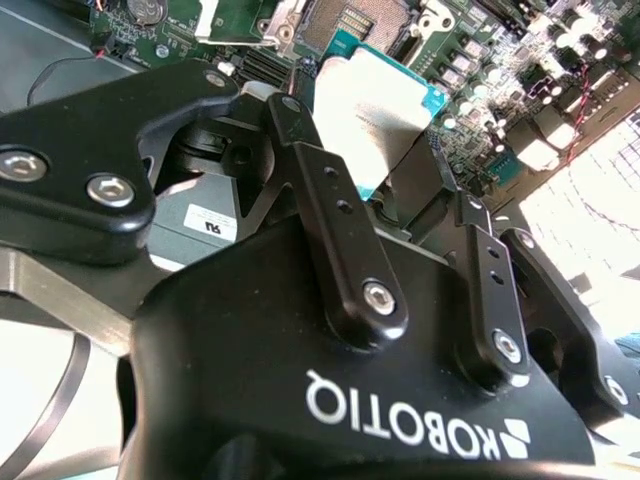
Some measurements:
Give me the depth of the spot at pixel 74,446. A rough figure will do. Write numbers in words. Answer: twenty-seven centimetres
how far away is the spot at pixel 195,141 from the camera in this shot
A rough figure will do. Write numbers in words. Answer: ten centimetres
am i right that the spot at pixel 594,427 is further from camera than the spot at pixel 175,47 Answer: no
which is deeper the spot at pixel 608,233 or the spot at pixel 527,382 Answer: the spot at pixel 608,233
